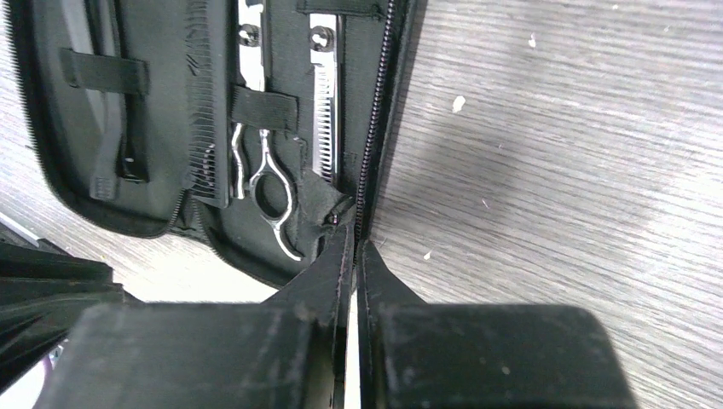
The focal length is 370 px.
Tell me whether the zip at (21, 78) sits left of the fingers. Reply YES or NO.
YES.

With respect to the gripper, is the strap at (109, 74) located on the left or on the right?
Left.

What depth would a depth sensor at the camera report for the strap at (109, 74)?
175 millimetres.

Can you tell how far the zip at (21, 78) is from the camera?
183 millimetres.

